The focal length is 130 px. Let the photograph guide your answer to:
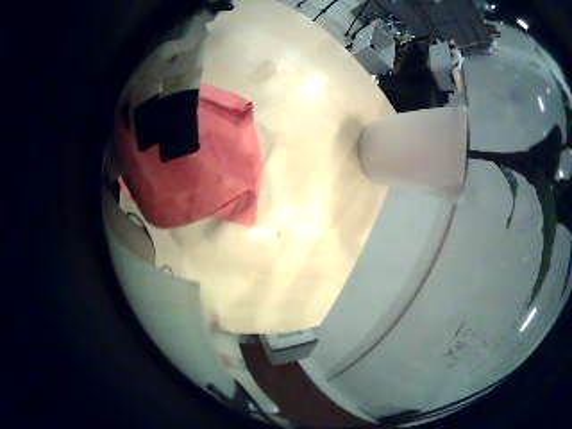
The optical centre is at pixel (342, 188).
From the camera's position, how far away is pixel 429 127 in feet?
0.58

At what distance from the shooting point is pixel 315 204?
25.5cm

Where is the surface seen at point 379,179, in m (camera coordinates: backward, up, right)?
(-0.289, 0.020, 0.081)

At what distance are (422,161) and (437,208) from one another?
0.61m

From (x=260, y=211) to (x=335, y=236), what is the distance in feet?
0.58

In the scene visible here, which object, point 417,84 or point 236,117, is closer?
point 236,117

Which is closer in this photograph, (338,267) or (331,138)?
(331,138)

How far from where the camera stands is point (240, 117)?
5.33 inches

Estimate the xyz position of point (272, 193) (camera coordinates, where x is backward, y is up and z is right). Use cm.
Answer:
(-20.2, -0.8, -11.4)

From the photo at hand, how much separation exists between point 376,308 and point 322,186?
0.85 m

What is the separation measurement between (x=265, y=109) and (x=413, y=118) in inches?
9.62

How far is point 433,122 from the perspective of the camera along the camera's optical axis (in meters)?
0.17

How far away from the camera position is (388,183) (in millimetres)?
279

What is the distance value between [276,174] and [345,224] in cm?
19.5

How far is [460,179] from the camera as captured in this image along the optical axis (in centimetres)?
15.1

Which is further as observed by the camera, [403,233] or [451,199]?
[403,233]

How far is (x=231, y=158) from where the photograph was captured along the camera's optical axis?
0.467ft

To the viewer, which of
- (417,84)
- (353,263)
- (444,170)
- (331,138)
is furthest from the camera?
(417,84)

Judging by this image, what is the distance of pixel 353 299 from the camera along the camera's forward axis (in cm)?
74.6

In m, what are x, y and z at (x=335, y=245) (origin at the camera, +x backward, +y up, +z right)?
(-0.308, -0.137, -0.019)

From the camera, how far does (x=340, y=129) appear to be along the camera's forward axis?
10.02 inches

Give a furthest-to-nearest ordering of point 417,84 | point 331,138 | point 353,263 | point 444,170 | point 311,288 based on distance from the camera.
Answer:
point 417,84 > point 353,263 > point 311,288 > point 331,138 > point 444,170

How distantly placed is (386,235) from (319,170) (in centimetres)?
69.9
